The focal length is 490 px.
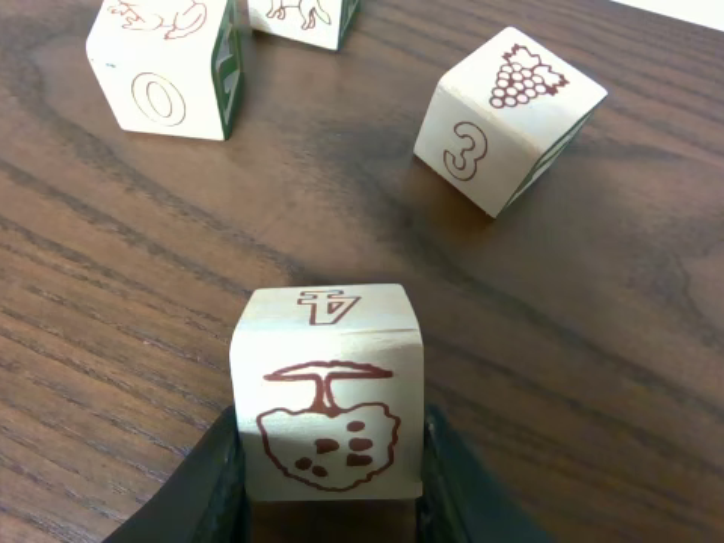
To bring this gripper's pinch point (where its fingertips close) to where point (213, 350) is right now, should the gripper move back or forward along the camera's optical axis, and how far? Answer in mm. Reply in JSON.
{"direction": "forward", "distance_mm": 20}

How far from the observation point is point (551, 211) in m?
0.143

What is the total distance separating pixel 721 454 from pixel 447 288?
7.4 centimetres

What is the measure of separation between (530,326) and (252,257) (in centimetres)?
7.3

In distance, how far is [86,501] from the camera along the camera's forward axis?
0.323ft

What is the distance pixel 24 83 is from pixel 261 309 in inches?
4.67

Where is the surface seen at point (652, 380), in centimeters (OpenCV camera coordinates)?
(7.2, 2.7, 12.6)

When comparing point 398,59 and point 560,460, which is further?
point 398,59

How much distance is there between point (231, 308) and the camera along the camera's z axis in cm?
12.0

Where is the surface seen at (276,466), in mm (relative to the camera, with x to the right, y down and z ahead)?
(-15, 34, 83)

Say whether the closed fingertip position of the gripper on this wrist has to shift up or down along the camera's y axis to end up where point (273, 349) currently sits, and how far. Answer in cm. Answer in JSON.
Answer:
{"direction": "up", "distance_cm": 2.2}

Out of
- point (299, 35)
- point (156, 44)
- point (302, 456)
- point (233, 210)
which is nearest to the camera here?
point (302, 456)

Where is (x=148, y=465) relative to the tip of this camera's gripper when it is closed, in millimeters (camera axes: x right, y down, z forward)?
(-39, 8, 8)

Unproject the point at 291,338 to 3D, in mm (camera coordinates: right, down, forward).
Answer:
(-11, 11, 77)

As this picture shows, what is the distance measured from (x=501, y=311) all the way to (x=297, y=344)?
0.069 meters

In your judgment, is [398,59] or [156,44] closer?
[156,44]

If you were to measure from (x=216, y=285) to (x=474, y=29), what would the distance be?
12.5 cm

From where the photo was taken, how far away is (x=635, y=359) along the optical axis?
128 millimetres

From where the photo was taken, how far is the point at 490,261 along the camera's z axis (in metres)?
0.134

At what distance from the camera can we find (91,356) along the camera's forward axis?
0.362ft

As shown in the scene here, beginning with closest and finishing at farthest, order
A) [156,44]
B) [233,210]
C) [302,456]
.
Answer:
[302,456], [156,44], [233,210]

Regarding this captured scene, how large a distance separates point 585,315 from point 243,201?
9.6cm

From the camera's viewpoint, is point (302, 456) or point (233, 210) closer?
point (302, 456)

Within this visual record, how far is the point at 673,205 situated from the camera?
0.150m

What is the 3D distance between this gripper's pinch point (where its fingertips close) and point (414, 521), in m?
0.029

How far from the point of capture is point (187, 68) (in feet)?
0.365

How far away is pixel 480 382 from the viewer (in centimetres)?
12.0
